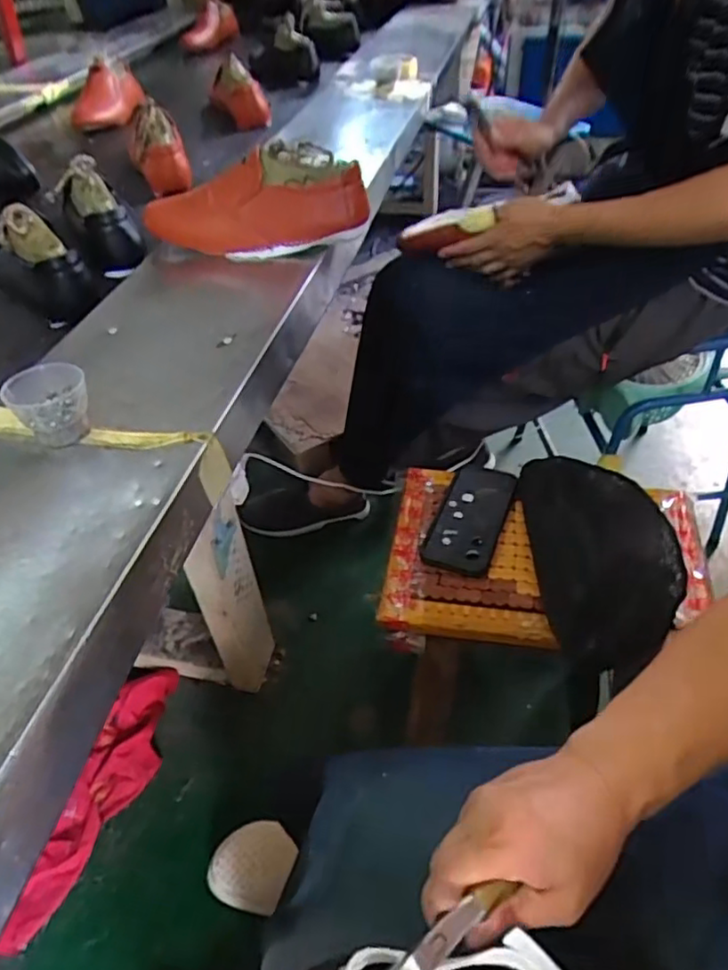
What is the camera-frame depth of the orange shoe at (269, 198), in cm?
79.4
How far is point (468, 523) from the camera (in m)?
0.768
